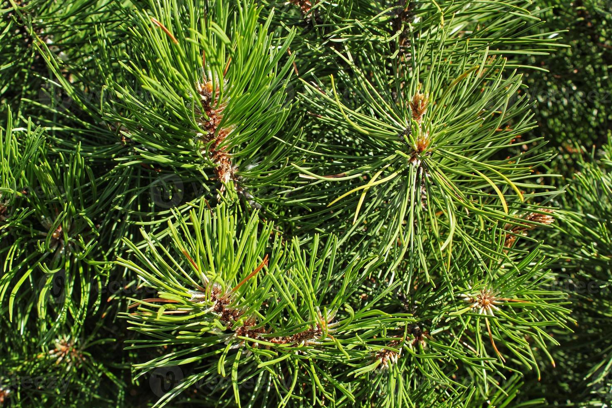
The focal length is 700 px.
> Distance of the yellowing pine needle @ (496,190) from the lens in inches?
13.4
